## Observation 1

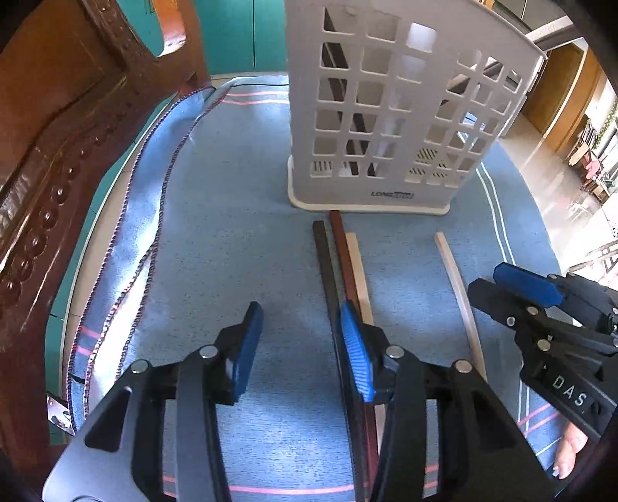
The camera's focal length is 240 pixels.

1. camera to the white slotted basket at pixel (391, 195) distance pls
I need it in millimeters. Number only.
158
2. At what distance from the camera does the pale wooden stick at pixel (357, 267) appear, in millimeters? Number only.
141
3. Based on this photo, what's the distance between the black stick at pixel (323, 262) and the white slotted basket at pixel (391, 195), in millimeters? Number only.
71
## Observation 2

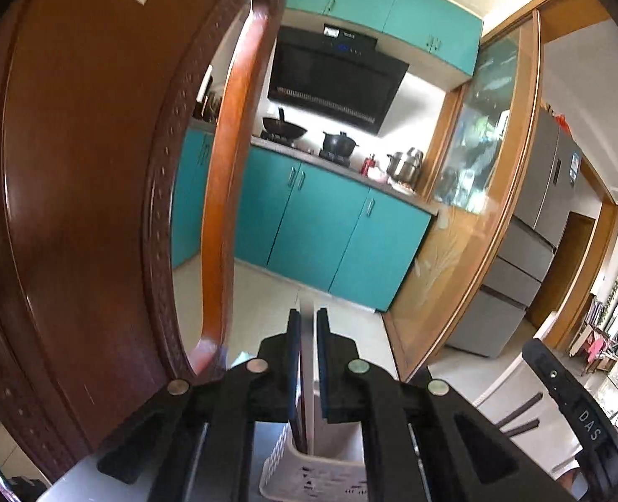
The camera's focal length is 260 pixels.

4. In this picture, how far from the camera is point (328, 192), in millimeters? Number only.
1443
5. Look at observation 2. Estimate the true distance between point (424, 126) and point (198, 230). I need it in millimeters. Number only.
1803
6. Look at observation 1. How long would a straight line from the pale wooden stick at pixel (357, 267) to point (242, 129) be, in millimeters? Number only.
158
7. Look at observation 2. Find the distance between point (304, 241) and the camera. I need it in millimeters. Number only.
1549
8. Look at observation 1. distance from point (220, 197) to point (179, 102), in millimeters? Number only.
134
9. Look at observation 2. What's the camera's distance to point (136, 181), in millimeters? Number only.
128
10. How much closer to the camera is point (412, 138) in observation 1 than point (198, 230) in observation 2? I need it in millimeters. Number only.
1240
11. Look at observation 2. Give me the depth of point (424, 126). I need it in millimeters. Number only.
1725
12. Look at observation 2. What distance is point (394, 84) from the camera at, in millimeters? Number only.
1392
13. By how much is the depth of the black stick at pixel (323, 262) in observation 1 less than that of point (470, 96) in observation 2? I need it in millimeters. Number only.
1131
